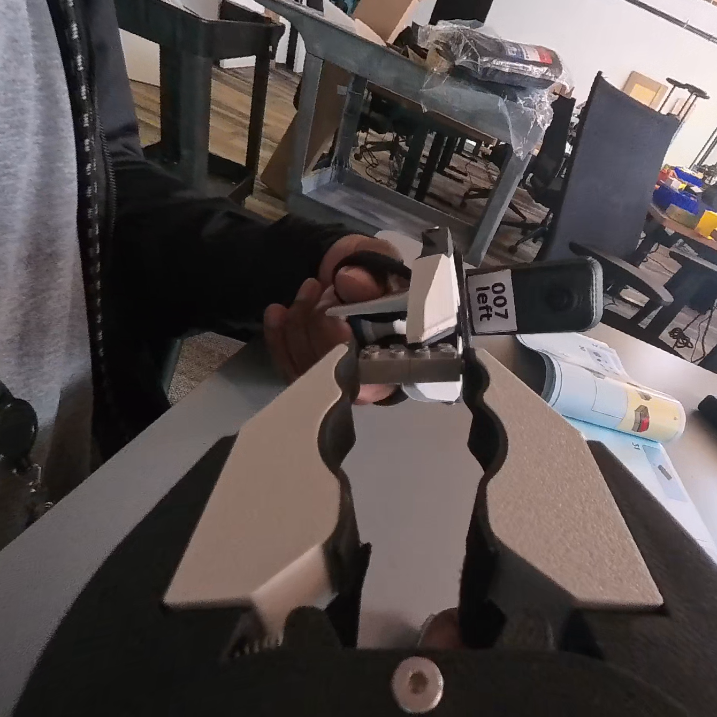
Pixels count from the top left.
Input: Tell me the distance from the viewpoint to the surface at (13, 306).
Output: Close to 24.9 cm.
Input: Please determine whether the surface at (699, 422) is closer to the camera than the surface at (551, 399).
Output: No
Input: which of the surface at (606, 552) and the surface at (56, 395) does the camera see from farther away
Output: The more distant is the surface at (56, 395).
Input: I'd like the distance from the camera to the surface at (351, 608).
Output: Close to 19.4 cm.
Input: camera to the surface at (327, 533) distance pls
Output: Close to 7.2 cm.
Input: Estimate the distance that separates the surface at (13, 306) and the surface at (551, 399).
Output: I get 34.2 cm.
